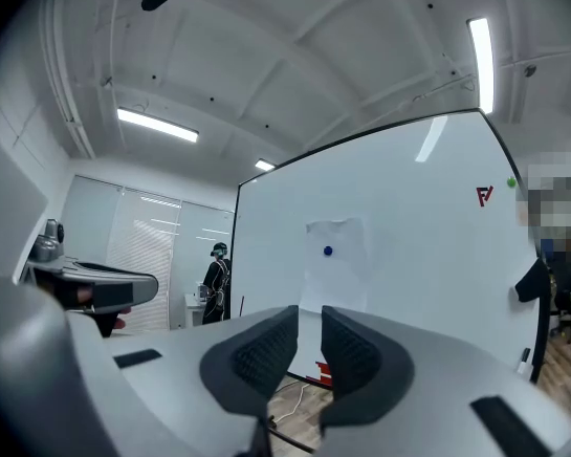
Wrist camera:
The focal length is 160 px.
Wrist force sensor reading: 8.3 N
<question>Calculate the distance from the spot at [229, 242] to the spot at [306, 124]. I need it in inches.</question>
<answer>About 112.6 inches.</answer>
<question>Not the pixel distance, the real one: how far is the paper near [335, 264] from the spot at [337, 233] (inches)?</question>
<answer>About 4.0 inches.</answer>
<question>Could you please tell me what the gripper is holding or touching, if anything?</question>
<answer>The gripper doesn't appear to be holding or touching anything.</answer>
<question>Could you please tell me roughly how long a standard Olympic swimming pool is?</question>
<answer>50 metres</answer>
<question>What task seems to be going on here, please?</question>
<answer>Possibly handling something on the whiteboard</answer>
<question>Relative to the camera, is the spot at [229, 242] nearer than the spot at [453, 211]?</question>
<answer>Nope.</answer>
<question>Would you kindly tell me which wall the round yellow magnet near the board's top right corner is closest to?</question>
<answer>The round magnet near the board's top right corner is actually green, not yellow, and it is closest to the right-hand side.</answer>
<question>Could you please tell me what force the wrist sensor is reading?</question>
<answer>The wrist force sensor is reading 8.3 N.</answer>
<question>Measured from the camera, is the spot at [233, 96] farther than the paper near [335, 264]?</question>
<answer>Yep.</answer>
